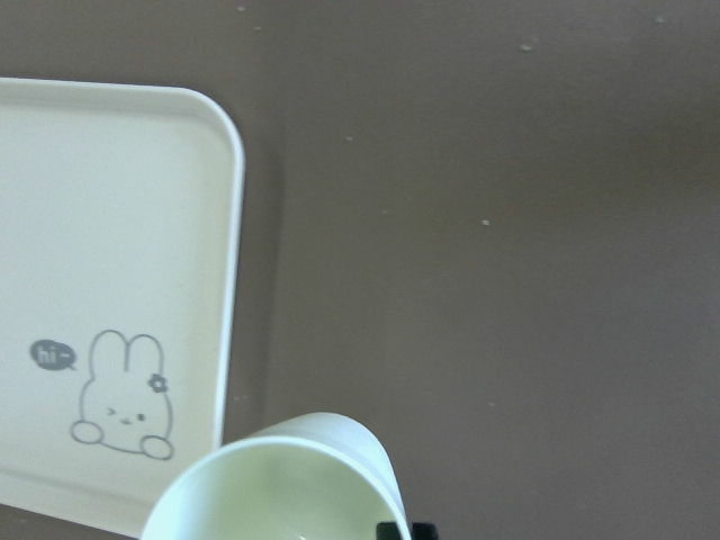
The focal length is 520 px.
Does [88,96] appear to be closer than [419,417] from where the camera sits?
No

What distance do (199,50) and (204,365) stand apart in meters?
0.156

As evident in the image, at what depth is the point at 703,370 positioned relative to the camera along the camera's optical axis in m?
0.215

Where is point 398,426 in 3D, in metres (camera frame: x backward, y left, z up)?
(-0.242, -0.017, -0.074)

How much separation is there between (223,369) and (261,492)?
69mm

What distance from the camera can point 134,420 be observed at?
269 mm

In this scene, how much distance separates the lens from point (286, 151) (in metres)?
0.248

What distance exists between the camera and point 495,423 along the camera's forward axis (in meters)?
0.233

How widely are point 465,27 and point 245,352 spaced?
18.2 centimetres

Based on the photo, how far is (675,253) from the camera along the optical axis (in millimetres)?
215

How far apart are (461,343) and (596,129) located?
0.108 meters

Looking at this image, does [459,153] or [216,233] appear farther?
[216,233]

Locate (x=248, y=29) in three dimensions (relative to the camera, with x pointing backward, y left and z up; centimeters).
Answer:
(-25.0, 5.5, 11.5)

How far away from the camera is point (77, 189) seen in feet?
0.888

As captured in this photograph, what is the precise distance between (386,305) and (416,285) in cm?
1.7

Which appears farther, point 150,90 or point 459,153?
point 150,90

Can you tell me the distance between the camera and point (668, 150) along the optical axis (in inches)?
8.45

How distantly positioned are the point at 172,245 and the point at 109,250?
36 millimetres

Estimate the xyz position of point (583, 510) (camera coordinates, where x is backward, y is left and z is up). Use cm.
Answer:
(-22.6, -9.7, -10.5)

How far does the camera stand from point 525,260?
0.747 feet

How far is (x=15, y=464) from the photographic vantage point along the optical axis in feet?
0.935
